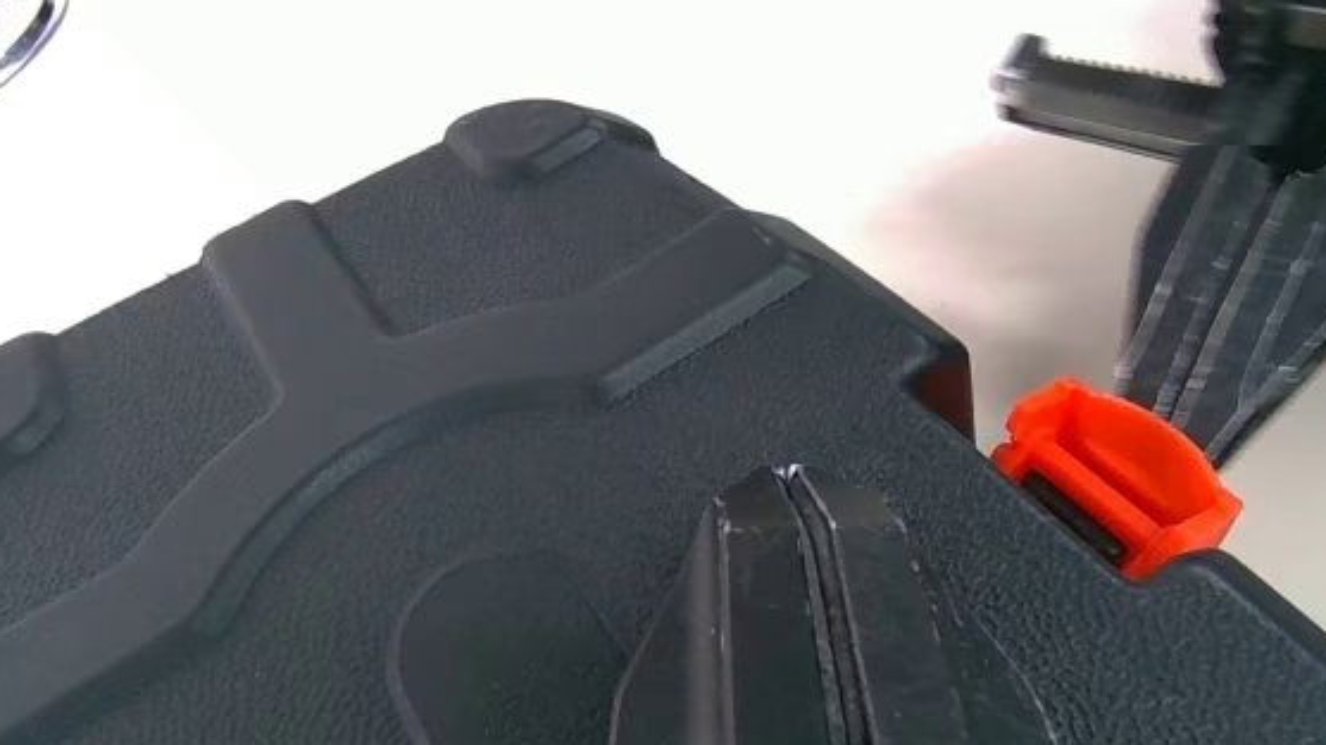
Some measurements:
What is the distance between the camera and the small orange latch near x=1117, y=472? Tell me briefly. Roughly 105 mm.
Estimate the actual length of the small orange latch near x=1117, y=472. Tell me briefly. Roughly 25 mm at its longest.
